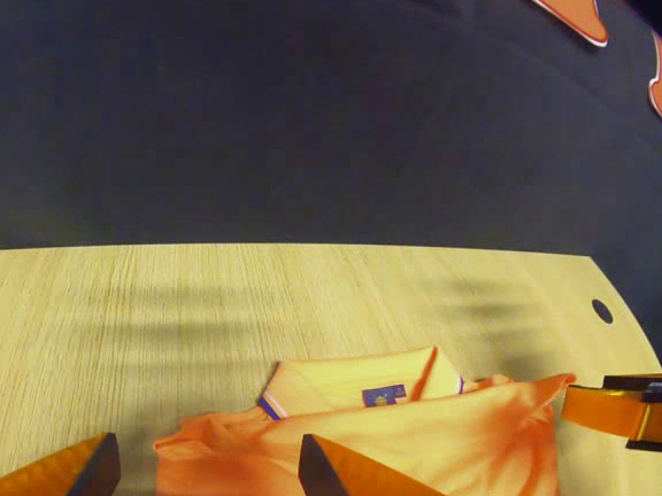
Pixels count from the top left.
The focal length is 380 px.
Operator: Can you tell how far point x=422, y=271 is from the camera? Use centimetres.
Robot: 44.4cm.
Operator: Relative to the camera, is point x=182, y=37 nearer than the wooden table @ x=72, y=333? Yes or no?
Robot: Yes.
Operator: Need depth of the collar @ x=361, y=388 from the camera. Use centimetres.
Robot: 27.6cm.
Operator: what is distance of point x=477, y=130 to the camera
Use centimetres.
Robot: 33.7cm.
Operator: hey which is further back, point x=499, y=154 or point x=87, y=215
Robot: Point x=499, y=154.
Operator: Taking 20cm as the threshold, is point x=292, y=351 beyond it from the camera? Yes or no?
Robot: Yes.
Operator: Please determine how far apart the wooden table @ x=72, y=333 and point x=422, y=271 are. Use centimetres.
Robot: 38.7cm.
